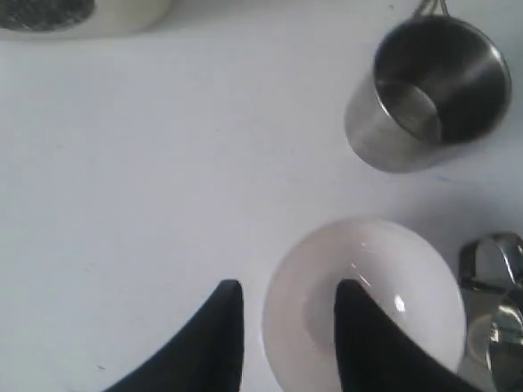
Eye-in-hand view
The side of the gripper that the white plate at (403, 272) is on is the right.
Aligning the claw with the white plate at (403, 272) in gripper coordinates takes 7.8 centimeters to the right and 7.9 centimeters down.
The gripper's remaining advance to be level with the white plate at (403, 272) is 15.4 centimeters.
